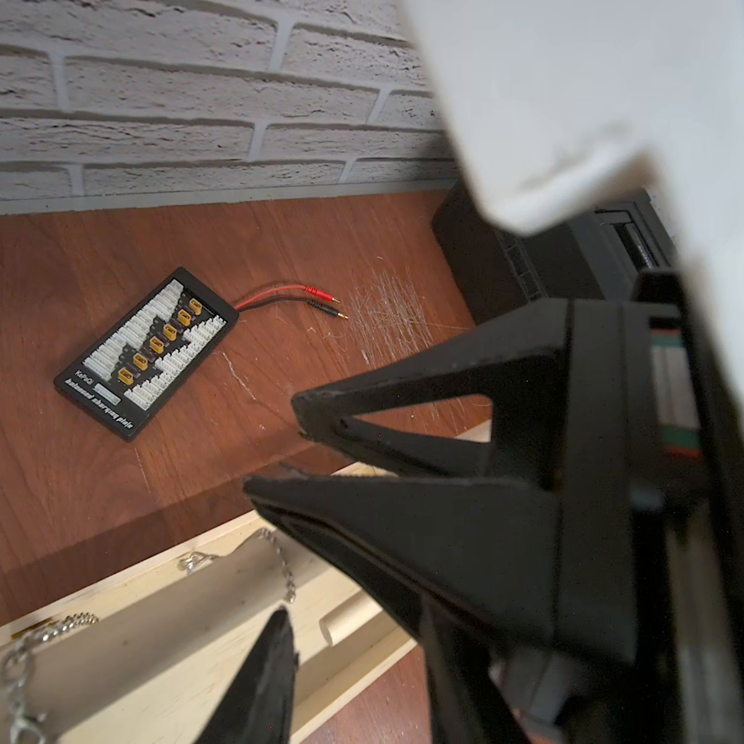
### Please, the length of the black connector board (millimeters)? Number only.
140

